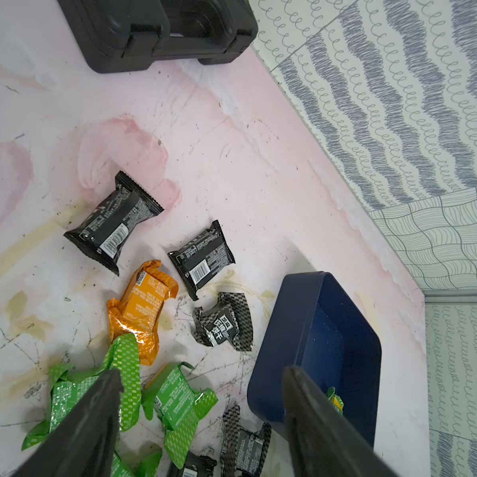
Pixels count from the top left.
where's the black moulded case at (156, 29) from the tool tip, lateral vertical and depth
Give it in mm.
Answer: 42 to the left / 133 up / 239 forward
